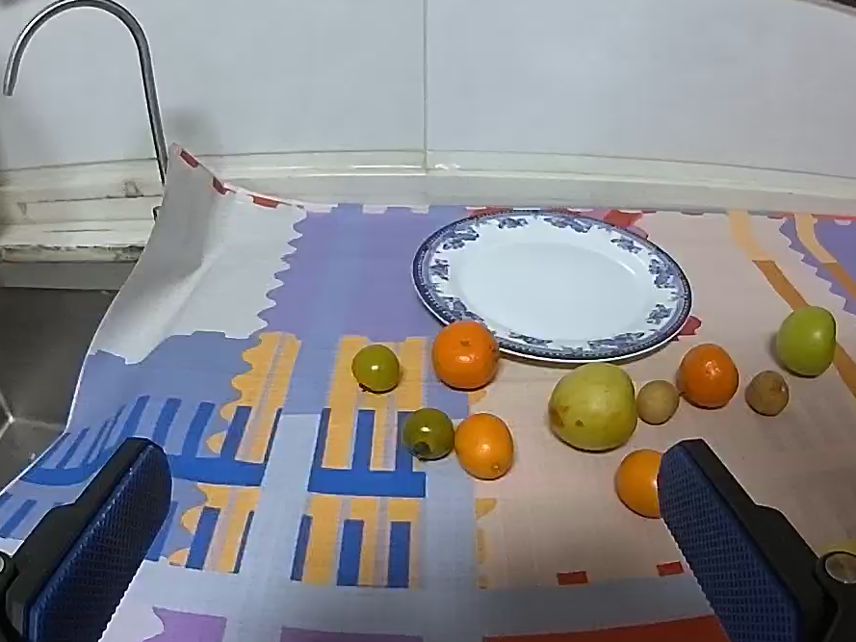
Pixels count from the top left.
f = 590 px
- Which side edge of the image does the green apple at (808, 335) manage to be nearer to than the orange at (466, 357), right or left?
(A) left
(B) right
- (B)
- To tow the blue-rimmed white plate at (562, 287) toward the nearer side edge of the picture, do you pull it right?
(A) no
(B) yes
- (B)
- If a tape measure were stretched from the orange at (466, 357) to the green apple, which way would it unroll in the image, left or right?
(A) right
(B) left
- (A)
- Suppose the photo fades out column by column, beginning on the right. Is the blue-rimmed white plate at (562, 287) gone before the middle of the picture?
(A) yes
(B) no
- (A)
